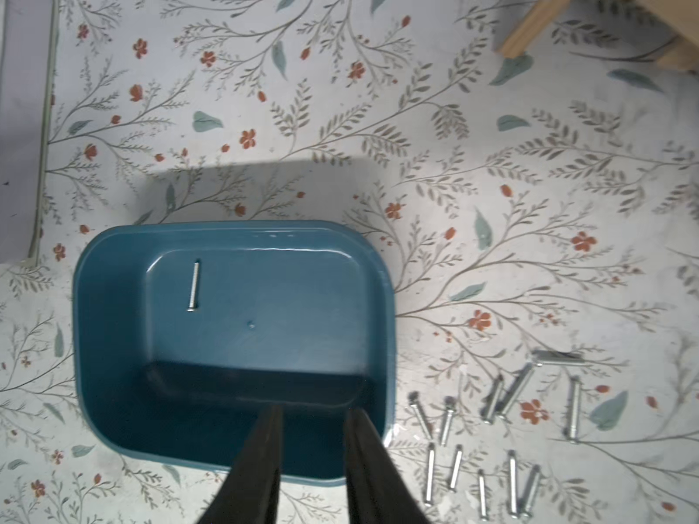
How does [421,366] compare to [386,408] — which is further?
[421,366]

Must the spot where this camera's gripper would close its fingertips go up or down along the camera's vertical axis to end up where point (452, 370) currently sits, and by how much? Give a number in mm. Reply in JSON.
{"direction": "down", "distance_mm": 34}

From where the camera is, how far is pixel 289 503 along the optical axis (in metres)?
0.273

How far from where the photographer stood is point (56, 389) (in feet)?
0.952

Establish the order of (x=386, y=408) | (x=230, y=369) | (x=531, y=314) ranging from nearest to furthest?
(x=386, y=408)
(x=531, y=314)
(x=230, y=369)

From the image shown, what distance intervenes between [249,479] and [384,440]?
0.146 m

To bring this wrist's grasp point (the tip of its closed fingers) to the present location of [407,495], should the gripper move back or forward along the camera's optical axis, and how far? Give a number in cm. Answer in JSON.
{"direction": "back", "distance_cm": 3.0}

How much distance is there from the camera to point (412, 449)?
0.261 meters

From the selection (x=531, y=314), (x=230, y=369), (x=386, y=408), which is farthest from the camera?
(x=230, y=369)

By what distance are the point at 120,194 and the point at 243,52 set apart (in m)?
0.181

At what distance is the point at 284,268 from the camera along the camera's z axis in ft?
0.862

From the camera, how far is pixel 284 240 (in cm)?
25.5

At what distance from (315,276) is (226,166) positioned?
0.425ft

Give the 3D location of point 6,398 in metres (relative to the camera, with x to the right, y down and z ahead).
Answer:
(-0.397, 0.148, 0.297)

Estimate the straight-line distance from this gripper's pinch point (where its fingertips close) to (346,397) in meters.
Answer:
0.177

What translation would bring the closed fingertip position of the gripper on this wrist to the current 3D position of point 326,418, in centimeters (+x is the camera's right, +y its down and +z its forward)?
(-1.1, 7.9, 16.5)

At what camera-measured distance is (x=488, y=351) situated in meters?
0.253

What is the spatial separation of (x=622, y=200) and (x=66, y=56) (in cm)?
52.6

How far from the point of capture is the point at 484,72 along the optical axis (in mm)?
246

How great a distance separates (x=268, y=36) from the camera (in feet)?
0.846

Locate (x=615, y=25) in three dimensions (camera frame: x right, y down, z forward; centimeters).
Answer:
(19.3, -16.3, 23.8)

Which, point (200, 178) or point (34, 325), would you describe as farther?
point (34, 325)

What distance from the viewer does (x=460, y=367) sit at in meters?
0.255

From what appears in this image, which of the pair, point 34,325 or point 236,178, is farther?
point 34,325

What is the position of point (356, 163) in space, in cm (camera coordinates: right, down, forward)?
(0.4, -8.1, 25.7)

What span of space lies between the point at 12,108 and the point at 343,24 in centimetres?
32.5

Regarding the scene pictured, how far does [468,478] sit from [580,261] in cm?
18.4
